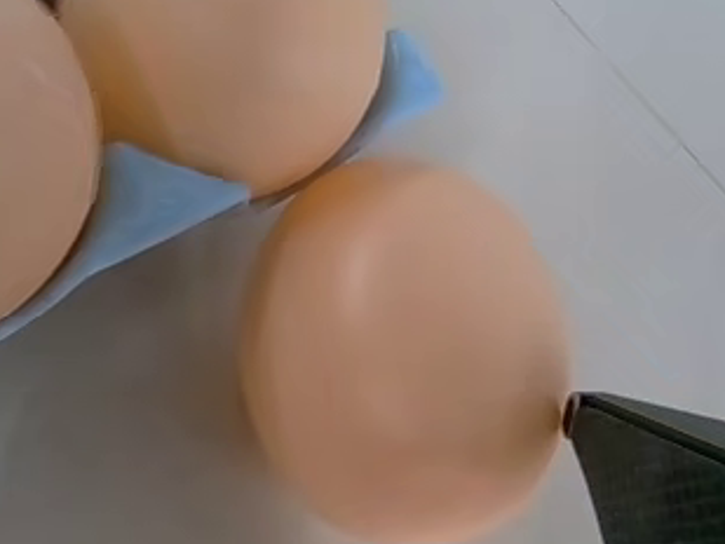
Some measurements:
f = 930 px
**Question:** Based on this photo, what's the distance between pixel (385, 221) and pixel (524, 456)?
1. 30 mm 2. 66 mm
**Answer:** 1. 30 mm

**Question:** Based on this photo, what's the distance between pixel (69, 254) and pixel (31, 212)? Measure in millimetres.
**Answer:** 10 mm

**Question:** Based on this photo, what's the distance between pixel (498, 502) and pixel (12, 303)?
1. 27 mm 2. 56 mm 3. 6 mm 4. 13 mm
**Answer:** 2. 56 mm

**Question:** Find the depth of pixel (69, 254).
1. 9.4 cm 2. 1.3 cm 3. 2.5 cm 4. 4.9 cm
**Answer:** 1. 9.4 cm

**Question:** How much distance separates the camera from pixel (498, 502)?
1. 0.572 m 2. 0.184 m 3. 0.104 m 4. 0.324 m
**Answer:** 3. 0.104 m

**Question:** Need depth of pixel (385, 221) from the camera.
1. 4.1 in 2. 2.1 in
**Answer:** 1. 4.1 in

